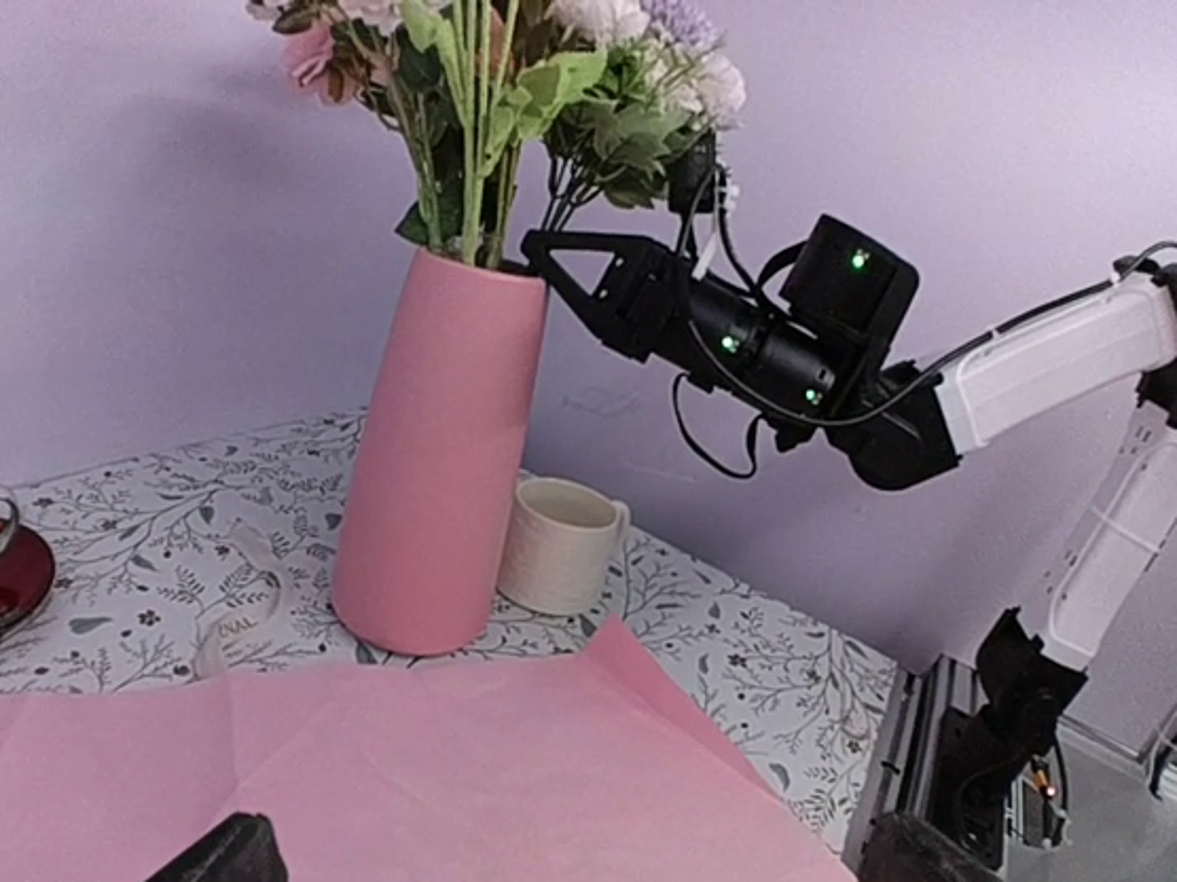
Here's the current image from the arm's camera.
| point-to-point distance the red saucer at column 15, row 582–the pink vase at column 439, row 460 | 12.8 inches. |
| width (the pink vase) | 4.1 inches. |
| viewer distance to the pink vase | 17.2 inches. |
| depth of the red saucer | 16.0 inches. |
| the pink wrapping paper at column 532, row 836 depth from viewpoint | 15.1 inches. |
